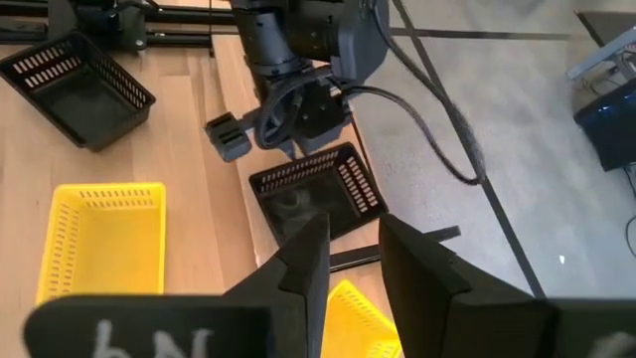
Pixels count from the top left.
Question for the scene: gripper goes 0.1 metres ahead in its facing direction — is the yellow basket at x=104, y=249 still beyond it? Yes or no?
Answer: yes
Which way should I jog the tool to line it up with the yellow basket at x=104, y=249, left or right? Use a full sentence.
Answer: To reach the yellow basket at x=104, y=249, the hand has to go left.
